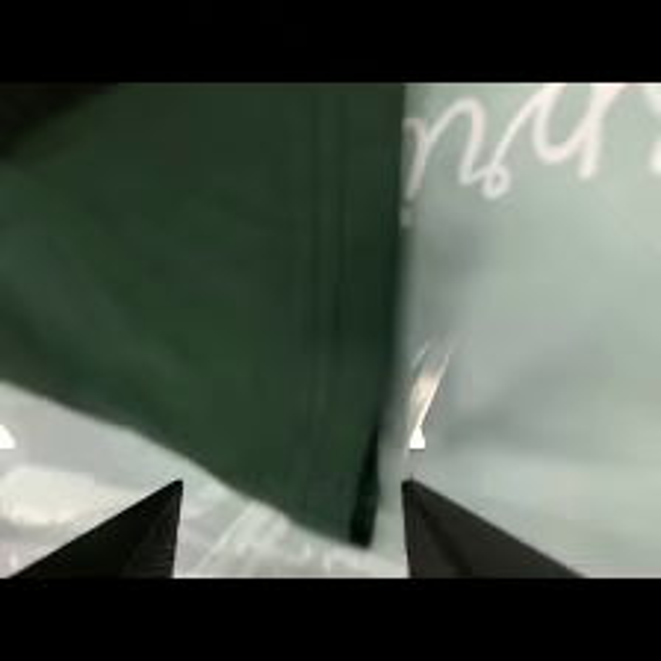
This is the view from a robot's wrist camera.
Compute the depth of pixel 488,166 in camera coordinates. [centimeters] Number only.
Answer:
12.5
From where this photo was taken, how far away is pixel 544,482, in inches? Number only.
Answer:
6.1
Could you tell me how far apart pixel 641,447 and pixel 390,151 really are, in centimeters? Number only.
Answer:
7.8
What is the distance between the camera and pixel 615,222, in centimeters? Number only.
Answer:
11.8
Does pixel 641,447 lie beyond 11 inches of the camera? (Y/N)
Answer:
N
